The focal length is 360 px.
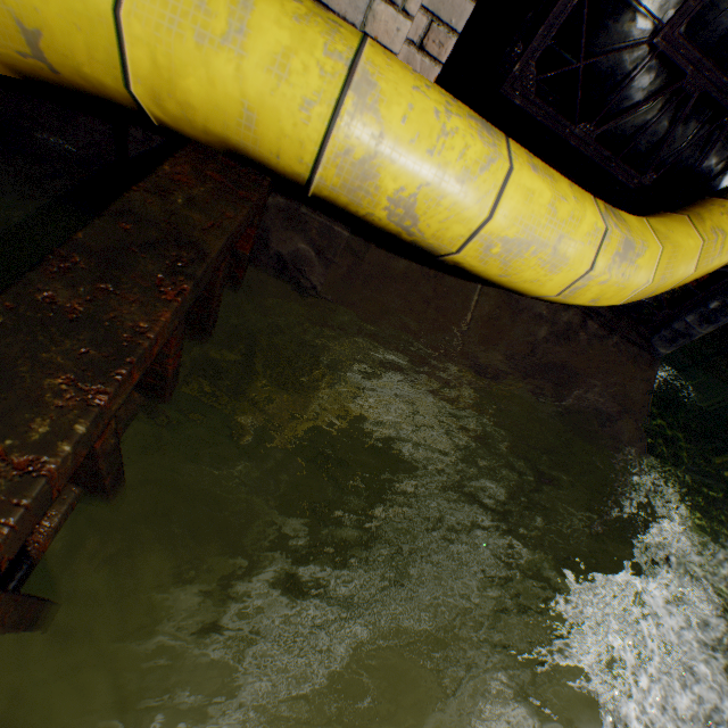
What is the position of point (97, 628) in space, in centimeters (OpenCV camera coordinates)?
(-72, 72, 99)

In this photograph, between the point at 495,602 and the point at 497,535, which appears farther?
the point at 497,535

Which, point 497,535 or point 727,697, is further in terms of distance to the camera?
point 727,697

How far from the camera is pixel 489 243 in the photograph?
3.83 ft

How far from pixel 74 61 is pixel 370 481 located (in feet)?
5.25

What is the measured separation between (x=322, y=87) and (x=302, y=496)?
131 cm

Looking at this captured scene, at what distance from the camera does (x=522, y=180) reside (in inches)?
42.8

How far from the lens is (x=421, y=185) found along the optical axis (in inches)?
39.9

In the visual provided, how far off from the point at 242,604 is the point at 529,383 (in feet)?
5.81

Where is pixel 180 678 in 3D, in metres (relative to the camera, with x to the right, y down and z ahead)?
(-0.51, 0.87, 1.01)

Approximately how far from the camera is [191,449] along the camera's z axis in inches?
52.3

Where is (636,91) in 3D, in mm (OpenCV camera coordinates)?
(1821, -1821, 2434)

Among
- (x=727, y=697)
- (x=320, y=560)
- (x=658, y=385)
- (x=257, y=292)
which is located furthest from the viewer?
(x=658, y=385)

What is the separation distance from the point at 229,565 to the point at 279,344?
840 millimetres

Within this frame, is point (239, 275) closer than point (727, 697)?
Yes

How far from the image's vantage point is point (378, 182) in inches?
39.9

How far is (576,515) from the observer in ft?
6.04

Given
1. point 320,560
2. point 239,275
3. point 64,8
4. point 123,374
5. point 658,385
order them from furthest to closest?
point 658,385 → point 239,275 → point 320,560 → point 64,8 → point 123,374

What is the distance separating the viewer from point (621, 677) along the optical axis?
6789 millimetres

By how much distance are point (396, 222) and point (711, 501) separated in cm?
1751

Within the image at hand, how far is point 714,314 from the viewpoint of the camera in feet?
15.5

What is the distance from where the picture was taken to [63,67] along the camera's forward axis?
91 centimetres

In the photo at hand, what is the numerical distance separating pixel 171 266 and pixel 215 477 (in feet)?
2.66
